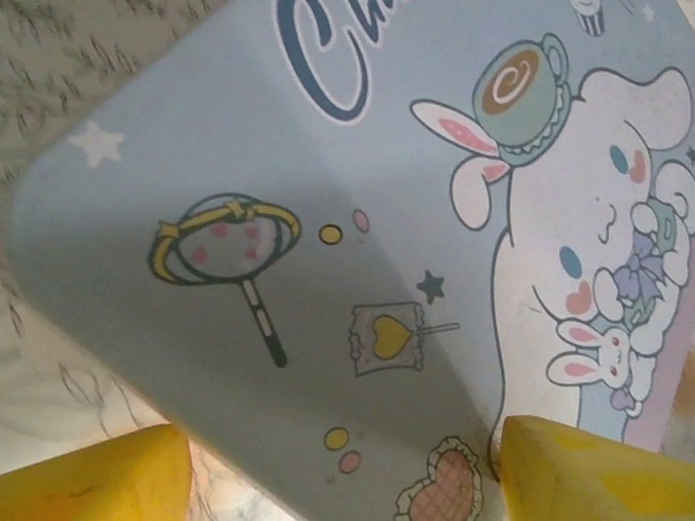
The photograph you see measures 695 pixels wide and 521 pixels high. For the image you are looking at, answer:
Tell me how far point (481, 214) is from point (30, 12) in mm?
125

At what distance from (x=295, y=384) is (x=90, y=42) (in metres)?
0.112

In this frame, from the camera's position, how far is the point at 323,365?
9.0 cm

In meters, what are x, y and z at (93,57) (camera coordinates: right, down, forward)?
(-0.069, -0.055, 0.138)

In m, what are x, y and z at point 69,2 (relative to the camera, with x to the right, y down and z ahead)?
(-0.075, -0.070, 0.137)

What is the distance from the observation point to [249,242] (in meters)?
0.086

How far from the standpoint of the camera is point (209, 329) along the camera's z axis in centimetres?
8.3

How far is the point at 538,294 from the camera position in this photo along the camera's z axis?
11.6cm

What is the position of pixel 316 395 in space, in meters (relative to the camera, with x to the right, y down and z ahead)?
(-0.005, 0.023, 0.089)

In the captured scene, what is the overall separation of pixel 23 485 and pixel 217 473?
75 millimetres

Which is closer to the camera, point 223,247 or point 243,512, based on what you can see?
point 223,247

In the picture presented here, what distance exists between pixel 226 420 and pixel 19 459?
2.69 inches

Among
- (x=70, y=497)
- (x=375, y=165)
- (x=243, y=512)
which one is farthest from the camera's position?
(x=243, y=512)

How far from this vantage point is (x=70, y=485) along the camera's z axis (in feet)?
0.234

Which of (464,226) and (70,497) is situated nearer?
(70,497)

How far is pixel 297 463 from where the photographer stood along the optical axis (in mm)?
87

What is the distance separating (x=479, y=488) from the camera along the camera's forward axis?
0.330 feet

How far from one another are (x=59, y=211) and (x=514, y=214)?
0.289 feet

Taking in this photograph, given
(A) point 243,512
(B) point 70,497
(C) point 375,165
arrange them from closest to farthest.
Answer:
(B) point 70,497 → (C) point 375,165 → (A) point 243,512

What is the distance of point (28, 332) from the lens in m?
0.122

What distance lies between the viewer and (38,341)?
122mm

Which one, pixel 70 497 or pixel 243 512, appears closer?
pixel 70 497

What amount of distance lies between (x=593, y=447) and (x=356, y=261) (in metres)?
0.047
